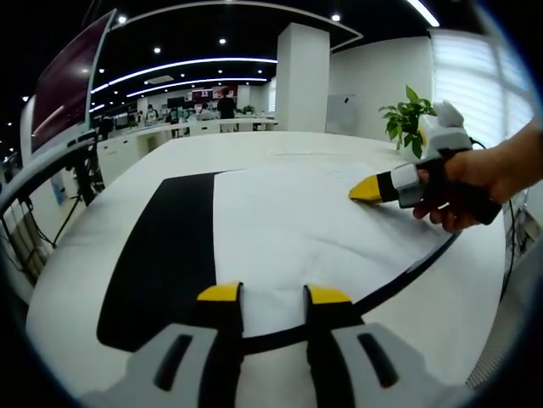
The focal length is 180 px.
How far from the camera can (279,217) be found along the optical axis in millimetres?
201

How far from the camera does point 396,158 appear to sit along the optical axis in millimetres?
623

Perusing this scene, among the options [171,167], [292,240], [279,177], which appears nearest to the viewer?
[292,240]

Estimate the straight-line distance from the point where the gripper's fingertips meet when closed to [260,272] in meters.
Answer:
0.023

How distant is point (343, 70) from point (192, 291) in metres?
4.170

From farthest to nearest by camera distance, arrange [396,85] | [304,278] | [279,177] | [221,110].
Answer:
1. [221,110]
2. [396,85]
3. [279,177]
4. [304,278]

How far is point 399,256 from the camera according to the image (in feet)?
0.446

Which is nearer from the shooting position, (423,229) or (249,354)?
(249,354)

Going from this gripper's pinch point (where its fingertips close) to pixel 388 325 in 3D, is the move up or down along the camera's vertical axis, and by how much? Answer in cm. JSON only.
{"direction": "down", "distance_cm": 2.9}

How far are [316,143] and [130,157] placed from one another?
2.273 meters

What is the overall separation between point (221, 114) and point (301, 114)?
225.8 cm

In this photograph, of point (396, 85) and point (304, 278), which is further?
point (396, 85)

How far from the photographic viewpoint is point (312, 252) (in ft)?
0.494

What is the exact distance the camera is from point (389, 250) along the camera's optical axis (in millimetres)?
144

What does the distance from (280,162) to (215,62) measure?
20.148 ft

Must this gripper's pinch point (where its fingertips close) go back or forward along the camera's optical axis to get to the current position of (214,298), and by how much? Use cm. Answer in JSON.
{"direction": "back", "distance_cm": 3.0}

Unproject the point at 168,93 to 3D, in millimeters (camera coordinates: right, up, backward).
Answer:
(-3864, 4056, -4773)

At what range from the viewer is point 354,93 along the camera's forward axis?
267.2 cm

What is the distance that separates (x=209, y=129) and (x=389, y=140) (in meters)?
2.620

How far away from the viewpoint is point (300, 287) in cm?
11.9

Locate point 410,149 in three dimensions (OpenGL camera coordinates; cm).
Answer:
(65.1, 26.0, -63.9)

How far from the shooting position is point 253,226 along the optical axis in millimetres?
186

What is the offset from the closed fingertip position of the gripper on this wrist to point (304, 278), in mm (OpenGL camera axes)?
(20, 2, -11)

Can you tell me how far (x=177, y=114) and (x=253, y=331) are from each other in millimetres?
5892

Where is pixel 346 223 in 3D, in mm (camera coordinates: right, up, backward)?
(81, -22, -186)

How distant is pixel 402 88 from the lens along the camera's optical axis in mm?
1724

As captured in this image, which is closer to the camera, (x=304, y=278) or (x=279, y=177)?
(x=304, y=278)
